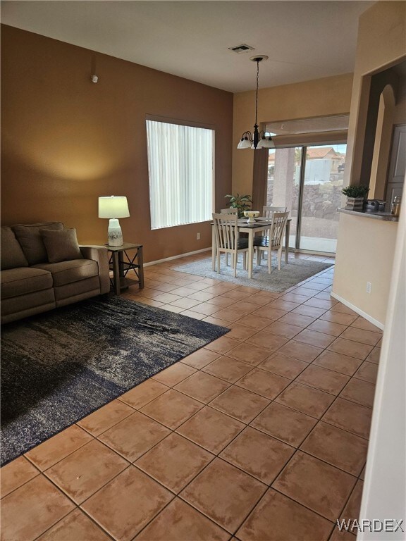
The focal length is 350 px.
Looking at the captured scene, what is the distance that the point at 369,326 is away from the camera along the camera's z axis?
3.41 m

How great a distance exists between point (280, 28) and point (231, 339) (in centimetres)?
329

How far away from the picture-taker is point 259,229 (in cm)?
500

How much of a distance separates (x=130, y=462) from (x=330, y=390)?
138 centimetres

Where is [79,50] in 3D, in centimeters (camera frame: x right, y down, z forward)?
(-151, -269, 429)

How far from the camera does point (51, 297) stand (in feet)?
11.7

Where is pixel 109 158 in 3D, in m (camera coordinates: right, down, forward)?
(-1.29, -1.56, 4.87)

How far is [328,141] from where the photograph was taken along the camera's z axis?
6.02m

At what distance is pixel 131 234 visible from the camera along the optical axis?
534 centimetres

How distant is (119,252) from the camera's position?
4434mm

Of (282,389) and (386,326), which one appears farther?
(282,389)

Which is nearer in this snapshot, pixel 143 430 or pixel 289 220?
pixel 143 430

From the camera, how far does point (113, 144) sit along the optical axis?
489 cm

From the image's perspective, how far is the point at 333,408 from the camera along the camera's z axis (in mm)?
2188

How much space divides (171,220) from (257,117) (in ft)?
8.26

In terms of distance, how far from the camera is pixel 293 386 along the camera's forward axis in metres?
2.43

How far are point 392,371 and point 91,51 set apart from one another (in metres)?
4.98

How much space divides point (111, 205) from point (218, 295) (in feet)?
5.69

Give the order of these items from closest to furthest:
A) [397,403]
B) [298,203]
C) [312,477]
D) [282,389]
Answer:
[397,403], [312,477], [282,389], [298,203]

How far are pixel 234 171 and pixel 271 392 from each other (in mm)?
5419

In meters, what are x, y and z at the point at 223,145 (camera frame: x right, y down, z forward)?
(0.38, -2.39, 6.71)

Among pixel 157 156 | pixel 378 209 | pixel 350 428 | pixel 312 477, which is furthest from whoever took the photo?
pixel 157 156
